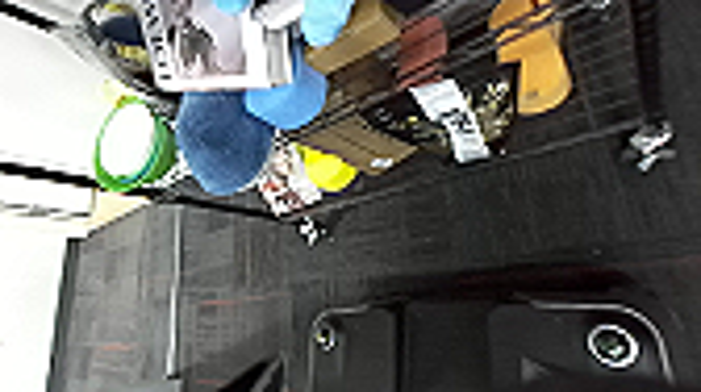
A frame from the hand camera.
Q: Can you tell how far the point at 506,344 is from the camera in cm? Just the number.
A: 59.2
Q: Which of the point at 185,252 or the point at 544,185 is the shorter distance from the camera?
A: point at 544,185
Q: Please report the distance between the lens and the point at 561,202. Use cm. Just the number.
A: 80.6
Q: Can you estimate how far the point at 185,252 is from the point at 561,202 in cm? Just the number.
A: 170.7
Q: which is nearer, the point at 231,310 or the point at 323,285
A: point at 323,285
Q: Along the viewing direction, how far away is the point at 494,202 in cm? Just the number.
A: 90.2
Q: Give an estimate of the distance between the point at 323,285 and the point at 494,202. Use cm. Just the number.
A: 61.7
